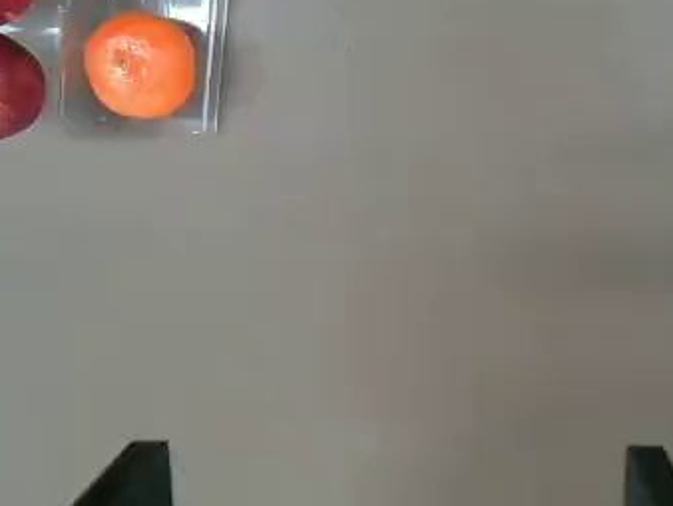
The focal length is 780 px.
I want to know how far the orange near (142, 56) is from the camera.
52.3 centimetres

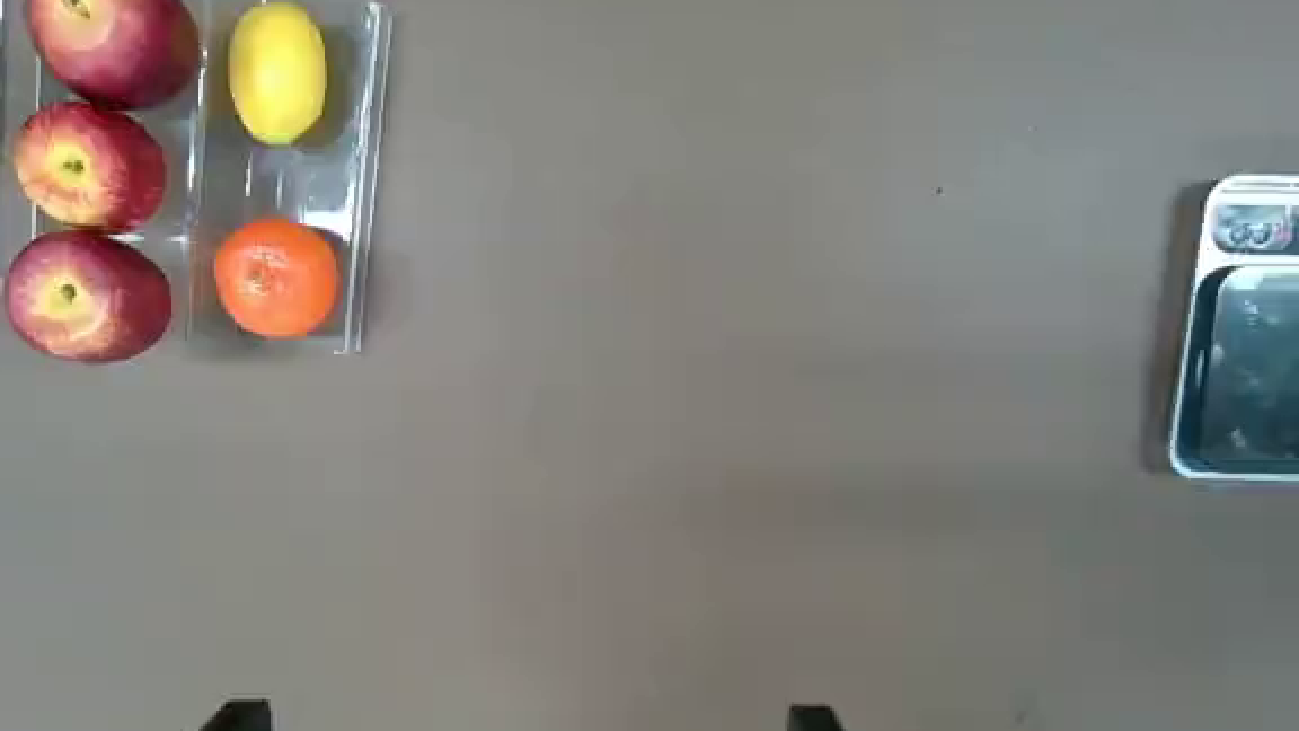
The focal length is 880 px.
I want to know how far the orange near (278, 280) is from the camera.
53.2 centimetres

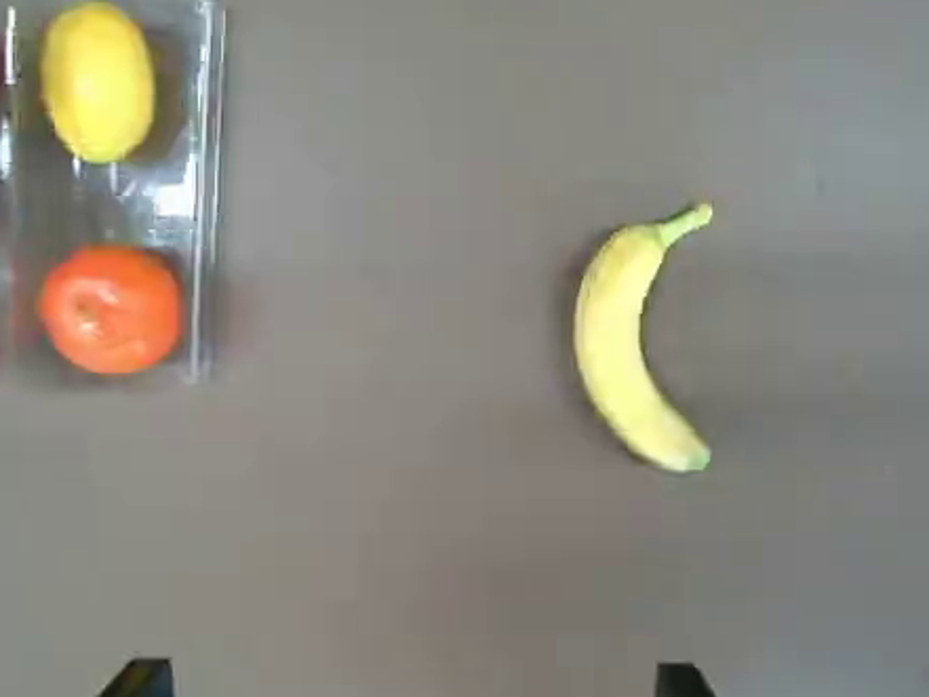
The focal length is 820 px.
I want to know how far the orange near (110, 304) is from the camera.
44.6 centimetres

